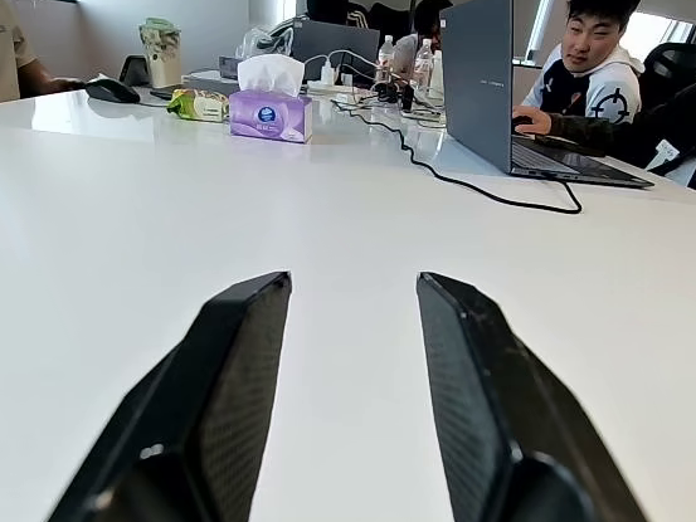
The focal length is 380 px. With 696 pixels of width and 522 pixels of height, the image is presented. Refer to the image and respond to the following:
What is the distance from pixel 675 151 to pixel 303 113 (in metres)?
0.873

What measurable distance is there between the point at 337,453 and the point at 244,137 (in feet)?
1.805

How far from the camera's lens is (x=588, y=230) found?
0.396 metres

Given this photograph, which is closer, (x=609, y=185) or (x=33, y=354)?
(x=33, y=354)

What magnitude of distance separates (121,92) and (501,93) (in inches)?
26.17

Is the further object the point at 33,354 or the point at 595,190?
the point at 595,190

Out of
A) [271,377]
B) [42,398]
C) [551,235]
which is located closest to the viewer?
[271,377]

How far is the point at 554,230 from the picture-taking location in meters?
0.386

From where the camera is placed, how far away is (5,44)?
0.939m

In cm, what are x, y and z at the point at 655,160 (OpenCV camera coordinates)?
(74.7, -24.5, 89.9)

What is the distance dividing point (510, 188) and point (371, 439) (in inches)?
17.69

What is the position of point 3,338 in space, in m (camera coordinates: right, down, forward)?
(-0.162, 0.037, 0.185)

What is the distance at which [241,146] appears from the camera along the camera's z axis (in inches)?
21.71

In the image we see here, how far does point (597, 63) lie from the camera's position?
3.662 feet

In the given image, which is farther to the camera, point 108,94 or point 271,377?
point 108,94

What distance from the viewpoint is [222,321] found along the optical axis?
69mm

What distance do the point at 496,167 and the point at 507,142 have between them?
0.048 metres

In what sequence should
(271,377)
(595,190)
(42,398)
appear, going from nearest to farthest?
(271,377) → (42,398) → (595,190)

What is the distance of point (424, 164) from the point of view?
1.847 ft

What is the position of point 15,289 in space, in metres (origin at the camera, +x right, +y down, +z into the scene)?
(-0.184, 0.016, 0.218)

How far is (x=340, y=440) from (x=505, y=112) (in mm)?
548

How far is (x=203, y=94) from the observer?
0.654 meters

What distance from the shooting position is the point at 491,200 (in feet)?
1.477
